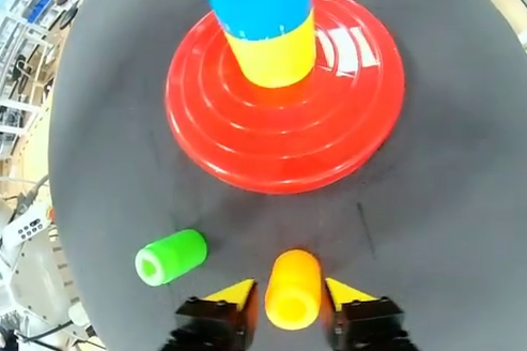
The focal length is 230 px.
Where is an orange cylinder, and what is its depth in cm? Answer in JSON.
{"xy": [294, 288], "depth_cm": 10.0}
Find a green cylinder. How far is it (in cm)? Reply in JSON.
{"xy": [171, 256], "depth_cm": 11.4}
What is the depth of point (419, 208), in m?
0.15
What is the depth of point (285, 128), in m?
0.13
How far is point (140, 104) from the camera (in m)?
0.15
